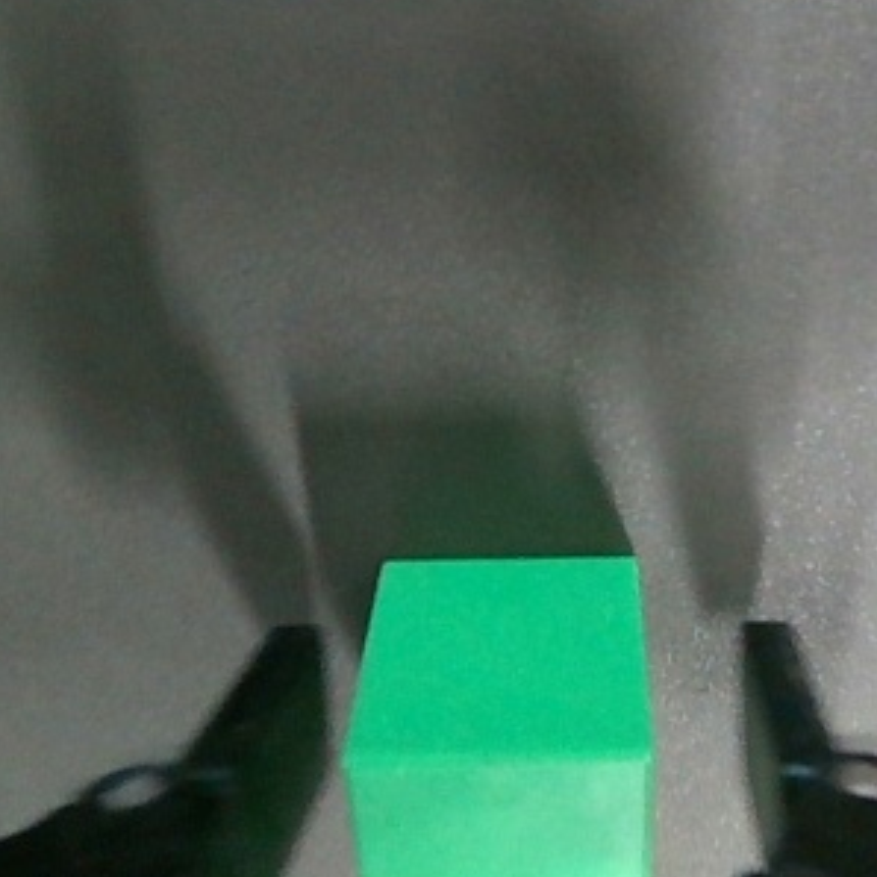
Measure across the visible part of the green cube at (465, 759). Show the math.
Physical size ≈ 3.4 cm
Edges: (345, 762), (651, 756)
Size in the image = √((651 - 345)² + (762 - 756)²) = 306 px
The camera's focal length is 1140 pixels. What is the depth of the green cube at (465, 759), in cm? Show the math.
Distance = focal length · physical size / size in the image = 1140 · 3.4 / 306 = 12.7 cm
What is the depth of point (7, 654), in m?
0.157
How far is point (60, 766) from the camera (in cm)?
16.7
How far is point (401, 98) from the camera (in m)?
0.127
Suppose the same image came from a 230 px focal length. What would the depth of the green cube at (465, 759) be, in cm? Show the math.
Distance = focal length · physical size / size in the image = 230 · 3.4 / 306 = 2.6 cm
